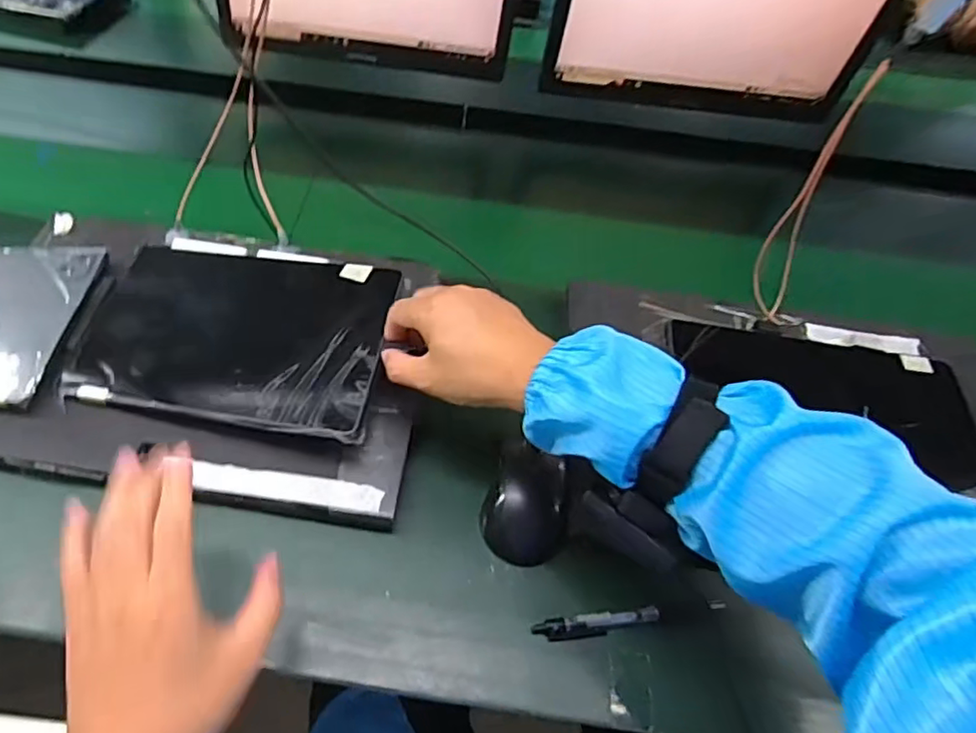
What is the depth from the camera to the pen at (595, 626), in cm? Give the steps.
Edge pixels: (531, 632), (661, 616)
Actual span parallel to the image plane ≈ 9.4 cm
Span in pixels = √((661 − 531)² + (632 − 616)²) = 131 px
Focal length ≈ 620 px
Depth = focal length × actual span / span in pixels = 620 × 9.4 / 131 = 44.5 cm
